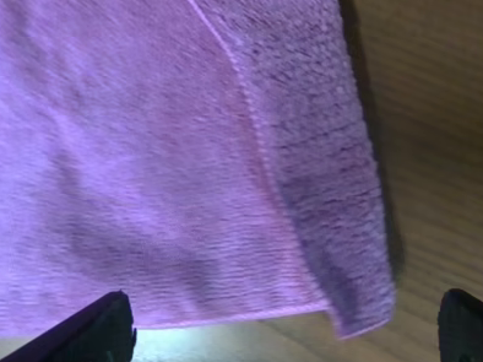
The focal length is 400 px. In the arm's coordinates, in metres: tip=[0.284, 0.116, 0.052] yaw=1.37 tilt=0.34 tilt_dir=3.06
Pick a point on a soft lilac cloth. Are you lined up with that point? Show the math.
Soft lilac cloth: pixel (131, 156)
Going straight down, the gripper lands at: (286, 250)
Error right in the picture ≈ -0.062 m
Error up in the picture ≈ 0.037 m
Picture right, in the arm's axes = (cos(yaw), sin(yaw)) = (cos(1.37), sin(1.37)) = (0.199, 0.980)
Picture up, in the arm's axes = (-sin(yaw), cos(yaw)) = (-0.980, 0.199)
Move = error right × picture right + error up × picture up = -0.062 × (0.199, 0.980) + 0.037 × (-0.980, 0.199) = (-0.049, -0.053) m
New position = tip + move = (0.284, 0.116) + (-0.049, -0.053) = (0.235, 0.063) m
Distance to move = √((-0.049)² + (-0.053)²) = 0.072 m
Lined up (within 0.02 m)? 0.072 ≥ 0.02, so no
